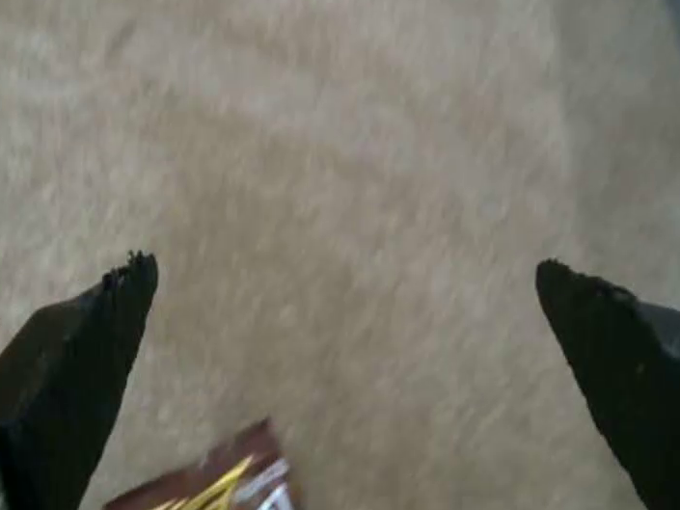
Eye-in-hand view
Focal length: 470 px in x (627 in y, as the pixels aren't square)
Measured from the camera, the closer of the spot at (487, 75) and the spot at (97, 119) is the spot at (97, 119).
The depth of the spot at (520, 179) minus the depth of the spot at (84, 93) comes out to 0.049 m.
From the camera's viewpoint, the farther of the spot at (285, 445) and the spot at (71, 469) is the spot at (285, 445).
